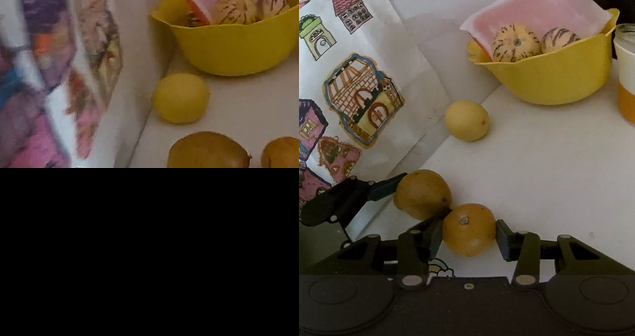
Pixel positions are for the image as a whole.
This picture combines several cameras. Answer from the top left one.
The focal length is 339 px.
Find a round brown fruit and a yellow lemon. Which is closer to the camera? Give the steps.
Round brown fruit: pixel (287, 162), depth ≈ 25.6 cm
Yellow lemon: pixel (181, 98), depth ≈ 35.2 cm
Comparison: 25.6 < 35.2
Answer: round brown fruit
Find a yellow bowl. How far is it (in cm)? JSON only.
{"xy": [237, 43], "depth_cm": 38.3}
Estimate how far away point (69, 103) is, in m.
0.196
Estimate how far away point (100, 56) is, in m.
0.256
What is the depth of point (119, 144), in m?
0.298
